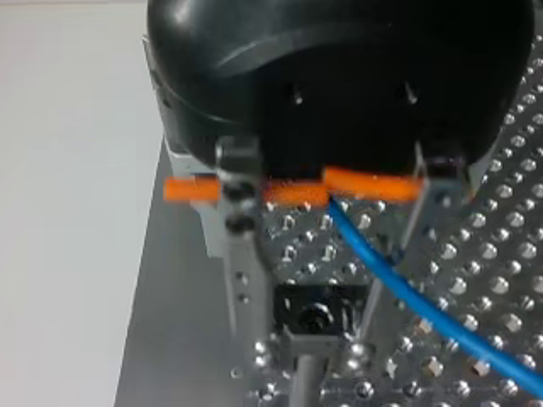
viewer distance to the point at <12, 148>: 31cm
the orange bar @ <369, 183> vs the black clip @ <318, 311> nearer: the orange bar
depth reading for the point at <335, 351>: 10cm
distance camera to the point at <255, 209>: 7cm
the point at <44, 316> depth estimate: 24cm
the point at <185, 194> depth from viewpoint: 7cm
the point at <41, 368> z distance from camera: 22cm
